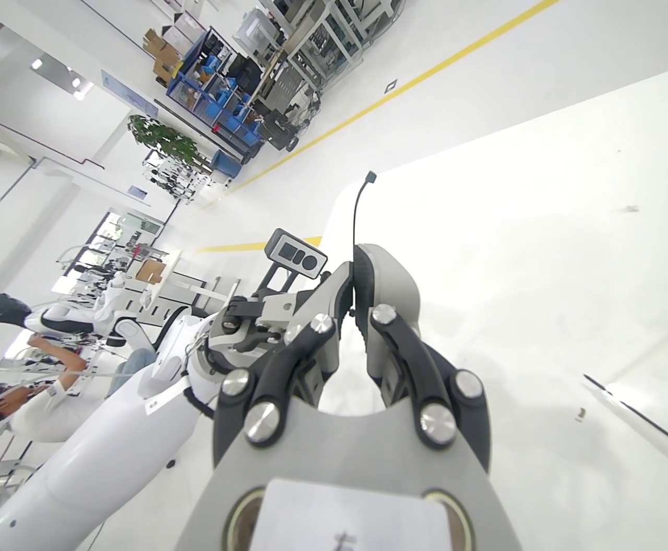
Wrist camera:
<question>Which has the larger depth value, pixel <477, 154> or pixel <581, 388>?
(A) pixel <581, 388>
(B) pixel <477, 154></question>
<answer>(B) pixel <477, 154></answer>
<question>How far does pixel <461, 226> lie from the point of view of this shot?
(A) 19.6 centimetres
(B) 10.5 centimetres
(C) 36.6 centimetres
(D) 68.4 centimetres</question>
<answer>(C) 36.6 centimetres</answer>
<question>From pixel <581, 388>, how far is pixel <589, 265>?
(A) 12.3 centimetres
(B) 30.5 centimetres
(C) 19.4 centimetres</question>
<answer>(A) 12.3 centimetres</answer>
